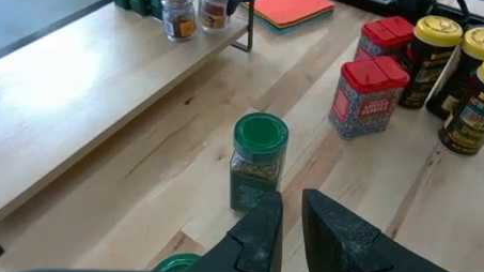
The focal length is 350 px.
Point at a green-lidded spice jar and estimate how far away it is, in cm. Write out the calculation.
Location: (261, 131)
Endpoints: (231, 161), (282, 167)
Size in pixels = √((282 − 231)² + (167 − 161)²) = 51 px
Actual size ≈ 4.3 cm
Distance from the camera = focal length × actual size ÷ size in pixels = 350 × 4.3 ÷ 51 = 29.5 cm
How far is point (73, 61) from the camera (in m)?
0.42
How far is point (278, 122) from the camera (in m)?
0.28
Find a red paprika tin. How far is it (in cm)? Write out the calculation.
Location: (373, 80)
Endpoints: (359, 135), (379, 57)
Size in pixels = √((379 − 359)² + (135 − 57)²) = 81 px
Actual size ≈ 9.1 cm
Distance from the camera = focal length × actual size ÷ size in pixels = 350 × 9.1 ÷ 81 = 39.3 cm
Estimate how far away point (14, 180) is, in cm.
31.0
